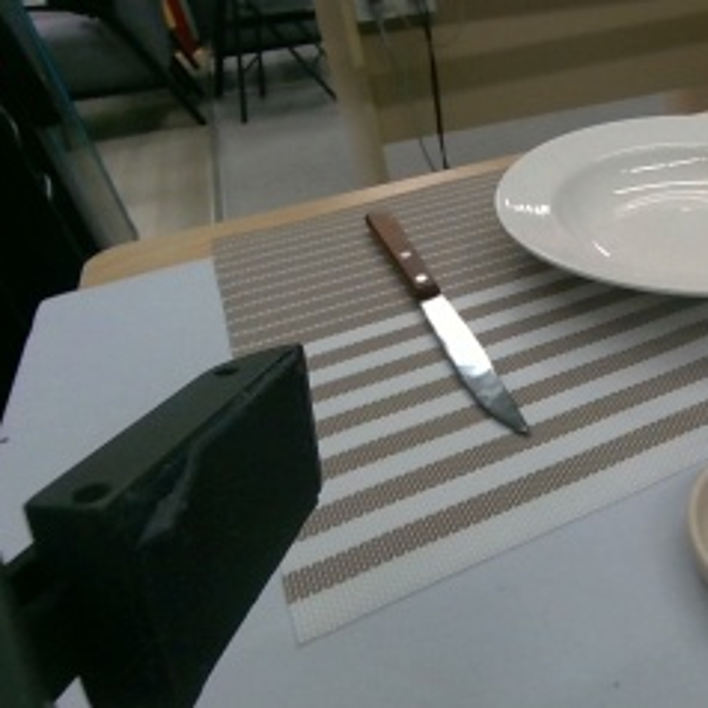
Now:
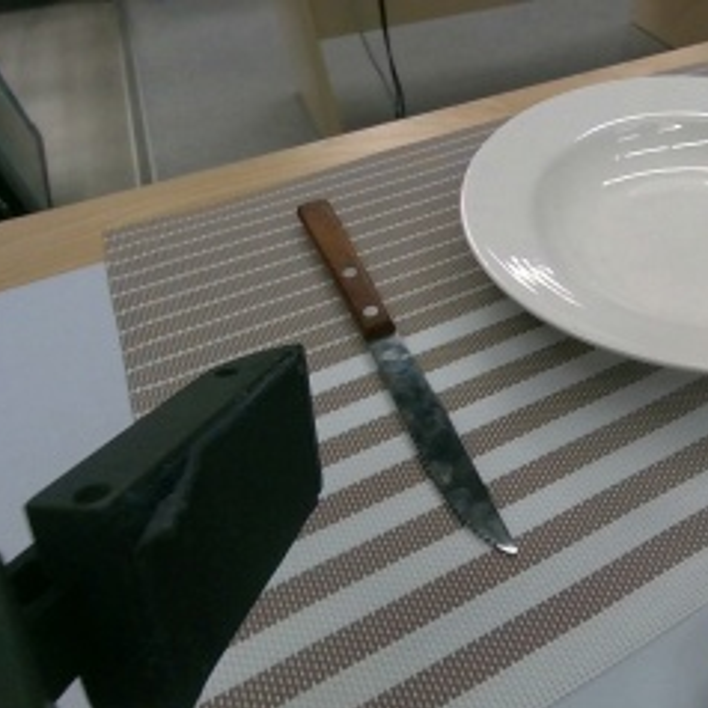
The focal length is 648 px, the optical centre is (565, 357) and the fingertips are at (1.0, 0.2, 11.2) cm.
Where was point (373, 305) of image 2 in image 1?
[423, 274]
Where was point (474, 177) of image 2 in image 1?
[507, 184]
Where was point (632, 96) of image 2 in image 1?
[635, 132]
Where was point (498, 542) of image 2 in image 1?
[516, 427]
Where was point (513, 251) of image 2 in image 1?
[537, 229]
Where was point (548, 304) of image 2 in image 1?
[564, 257]
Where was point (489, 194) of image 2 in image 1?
[519, 193]
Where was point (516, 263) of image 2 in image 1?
[540, 237]
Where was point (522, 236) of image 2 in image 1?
[545, 221]
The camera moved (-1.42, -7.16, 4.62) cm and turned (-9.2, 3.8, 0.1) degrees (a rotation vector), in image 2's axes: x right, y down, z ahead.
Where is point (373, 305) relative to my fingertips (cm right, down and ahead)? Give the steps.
Same point in image 1: (423, 274)
Lens distortion: small
Corrected for the turn = (423, 274) rotated by (9.2, -3.8, -0.1) degrees = (371, 163)
Parallax in y = 163 − 305 = -142 px
Pixels from centre = 163 − 357 = -194 px
Depth = (focal length × move down − pixels from centre × move ahead) / parallax = (648 × (-7.16) − (-194) × 4.62) / (-142) = (-4639.68 − (-896.28)) / (-142) = -3743.4 / (-142) = 26.4 cm
Right of the camera = (x − centre x) × depth / focal length = (373 − 565) × 26.4 / 648 = -7.8 cm
Down from the camera = (y − centre y) × depth / focal length = (305 − 357) × 26.4 / 648 = -2.1 cm
From the fingertips = (right, down, depth) − fingertips = (-7.8, -2.1, 26.4) − (1.0, 0.2, 11.2) = (-8.8, -2.3, 15.2) cm
Is that point where the fingertips would close? no
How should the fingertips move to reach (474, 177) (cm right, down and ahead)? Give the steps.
Same point in image 1: (507, 184)
Lens distortion: small
Corrected for the turn = (507, 184) rotated by (9.2, -3.8, -0.1) degrees = (458, 65)
Parallax in y = 65 − 177 = -112 px
Pixels from centre = 65 − 357 = -292 px
Depth = (focal length × move down − pixels from centre × move ahead) / parallax = (648 × (-7.16) − (-292) × 4.62) / (-112) = (-4639.68 − (-1349.04)) / (-112) = -3290.64 / (-112) = 29.4 cm
Right of the camera = (x − centre x) × depth / focal length = (474 − 565) × 29.4 / 648 = -4.1 cm
Down from the camera = (y − centre y) × depth / focal length = (177 − 357) × 29.4 / 648 = -8.2 cm
From the fingertips = (right, down, depth) − fingertips = (-4.1, -8.2, 29.4) − (1.0, 0.2, 11.2) = (-5.1, -8.4, 18.2) cm
Is that point where the fingertips would close? no
